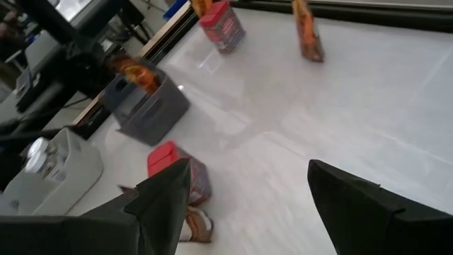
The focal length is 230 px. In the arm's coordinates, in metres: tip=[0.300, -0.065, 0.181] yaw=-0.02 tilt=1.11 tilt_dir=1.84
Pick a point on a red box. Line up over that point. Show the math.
Red box: pixel (163, 157)
Where the gripper would land: (331, 244)
Gap right in the image ≈ -0.165 m
Gap up in the image ≈ 0.105 m
Image right, in the arm's axes = (cos(yaw), sin(yaw)) = (cos(-0.02), sin(-0.02)) = (1.000, -0.020)
Image up, in the arm's axes = (-sin(yaw), cos(yaw)) = (0.020, 1.000)
Move = gap right * image right + gap up * image up = -0.165 * (1.000, -0.020) + 0.105 * (0.020, 1.000) = (-0.163, 0.108) m
Target = tip + move = (0.300, -0.065) + (-0.163, 0.108) = (0.137, 0.043) m
Distance to move = sqrt((-0.163)^2 + 0.108^2) = 0.196 m
Lined up already (within 0.02 m)? 0.196 >= 0.02, so no
